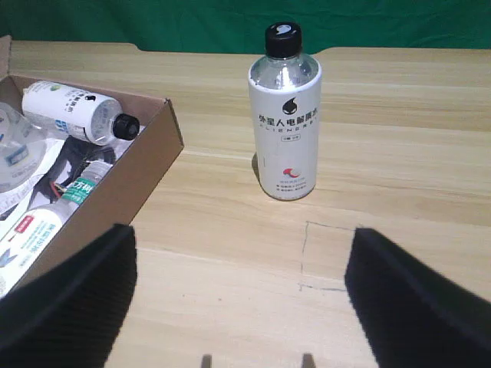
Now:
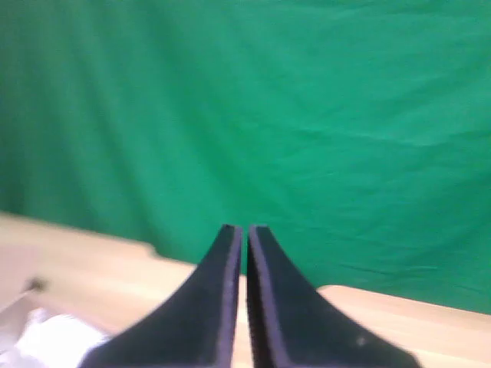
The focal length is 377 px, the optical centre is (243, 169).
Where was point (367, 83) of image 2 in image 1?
out of view
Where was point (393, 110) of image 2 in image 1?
out of view
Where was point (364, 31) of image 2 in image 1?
out of view
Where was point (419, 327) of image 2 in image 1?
[420, 68]
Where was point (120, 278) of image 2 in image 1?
[110, 70]
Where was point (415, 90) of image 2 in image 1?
out of view
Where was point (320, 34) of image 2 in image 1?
out of view
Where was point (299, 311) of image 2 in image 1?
on the gripper
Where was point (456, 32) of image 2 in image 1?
out of view
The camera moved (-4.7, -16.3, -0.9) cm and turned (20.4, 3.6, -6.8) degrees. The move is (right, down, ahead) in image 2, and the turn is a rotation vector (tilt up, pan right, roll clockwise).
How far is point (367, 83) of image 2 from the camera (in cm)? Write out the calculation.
In image 1: out of view, so can't triangulate
Estimated depth: about 77.5 cm
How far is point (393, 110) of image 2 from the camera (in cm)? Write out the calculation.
In image 1: out of view, so can't triangulate
Estimated depth: about 77.8 cm
